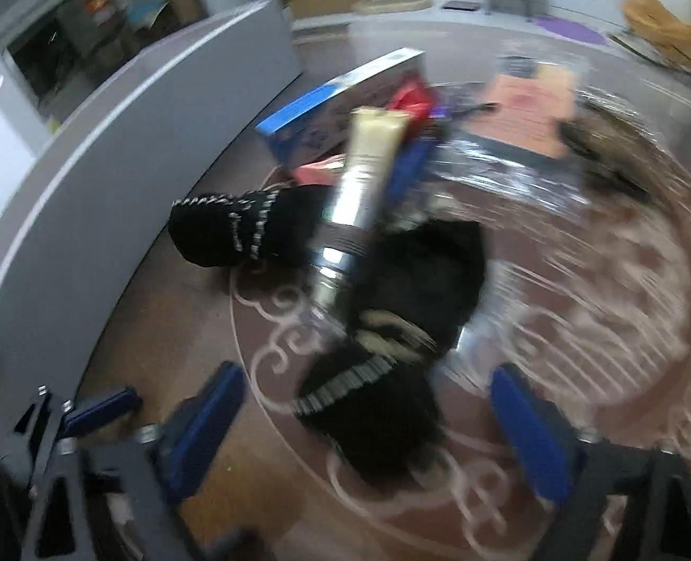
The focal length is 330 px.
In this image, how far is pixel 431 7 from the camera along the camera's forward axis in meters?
1.73

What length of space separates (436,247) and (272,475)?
0.403 feet

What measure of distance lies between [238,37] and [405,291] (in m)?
0.26

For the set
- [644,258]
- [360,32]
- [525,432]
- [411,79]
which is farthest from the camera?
[360,32]

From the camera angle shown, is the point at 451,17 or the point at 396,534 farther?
the point at 451,17

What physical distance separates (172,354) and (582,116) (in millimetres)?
293

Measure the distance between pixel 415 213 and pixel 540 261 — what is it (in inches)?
2.95

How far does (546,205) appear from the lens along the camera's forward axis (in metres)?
0.16

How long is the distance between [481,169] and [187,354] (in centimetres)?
21.1

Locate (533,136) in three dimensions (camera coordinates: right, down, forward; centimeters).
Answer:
(12.4, -9.6, 17.6)

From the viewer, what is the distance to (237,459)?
13.4 cm

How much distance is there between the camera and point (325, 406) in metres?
0.11

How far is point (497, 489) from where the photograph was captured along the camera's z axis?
0.10 m

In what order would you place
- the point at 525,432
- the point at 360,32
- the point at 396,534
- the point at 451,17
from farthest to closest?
the point at 451,17 > the point at 360,32 > the point at 396,534 > the point at 525,432

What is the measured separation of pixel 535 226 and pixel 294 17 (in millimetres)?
3143

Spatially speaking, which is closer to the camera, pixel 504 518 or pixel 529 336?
pixel 504 518

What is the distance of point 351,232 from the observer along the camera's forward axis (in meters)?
0.14

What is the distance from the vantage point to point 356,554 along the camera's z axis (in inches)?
4.13

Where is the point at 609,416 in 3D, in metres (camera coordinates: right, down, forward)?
(0.119, 0.063, 0.103)

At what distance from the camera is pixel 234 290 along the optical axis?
18.3 centimetres

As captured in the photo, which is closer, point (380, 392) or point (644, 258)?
point (380, 392)

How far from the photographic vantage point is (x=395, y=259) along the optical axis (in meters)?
0.13

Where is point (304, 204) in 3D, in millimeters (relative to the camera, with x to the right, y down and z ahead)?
(-19, -35, 148)
